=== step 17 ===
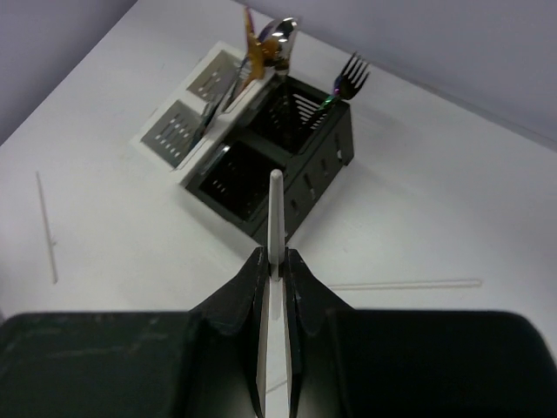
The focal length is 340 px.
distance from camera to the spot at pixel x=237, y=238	50.7 centimetres
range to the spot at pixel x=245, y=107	42.1 centimetres
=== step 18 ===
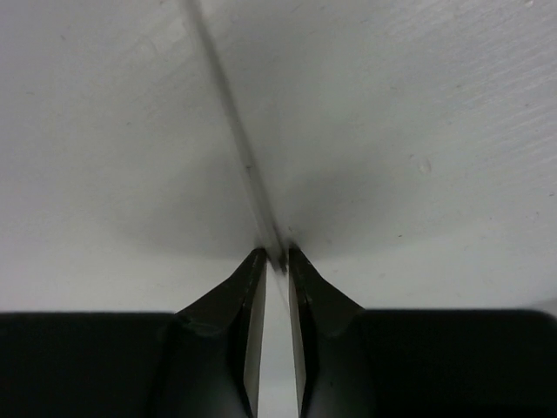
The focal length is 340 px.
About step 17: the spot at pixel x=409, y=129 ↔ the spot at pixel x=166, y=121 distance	34.3 centimetres
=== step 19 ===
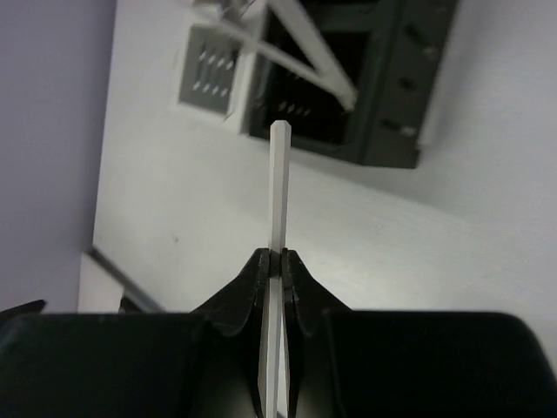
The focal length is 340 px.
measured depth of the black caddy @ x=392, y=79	23.2 centimetres
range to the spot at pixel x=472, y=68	29.7 centimetres
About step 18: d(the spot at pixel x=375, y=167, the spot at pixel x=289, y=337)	13.9 centimetres
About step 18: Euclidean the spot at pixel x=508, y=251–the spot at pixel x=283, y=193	9.5 centimetres
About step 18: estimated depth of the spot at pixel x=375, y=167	10.9 centimetres
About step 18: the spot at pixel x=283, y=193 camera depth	12.0 centimetres
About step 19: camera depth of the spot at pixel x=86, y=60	67.6 centimetres
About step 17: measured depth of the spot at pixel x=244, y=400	7.1 centimetres
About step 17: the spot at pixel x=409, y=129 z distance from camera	49.8 centimetres
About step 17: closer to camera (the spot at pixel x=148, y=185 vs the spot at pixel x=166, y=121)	the spot at pixel x=166, y=121
